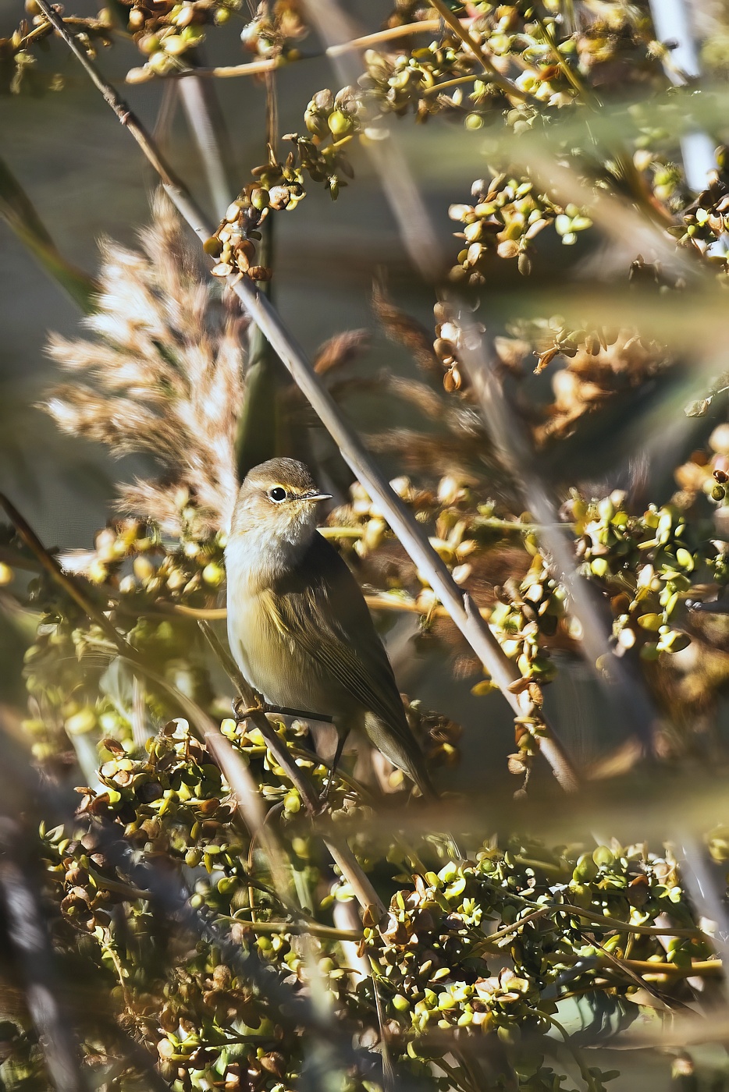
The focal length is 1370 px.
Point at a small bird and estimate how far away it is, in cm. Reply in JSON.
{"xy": [307, 619], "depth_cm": 42.5}
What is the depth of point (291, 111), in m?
0.422
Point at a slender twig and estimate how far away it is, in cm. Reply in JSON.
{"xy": [329, 51], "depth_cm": 36.7}
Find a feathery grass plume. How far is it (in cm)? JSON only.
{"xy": [160, 374], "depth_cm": 41.4}
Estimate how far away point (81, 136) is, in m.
0.422
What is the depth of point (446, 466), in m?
0.394
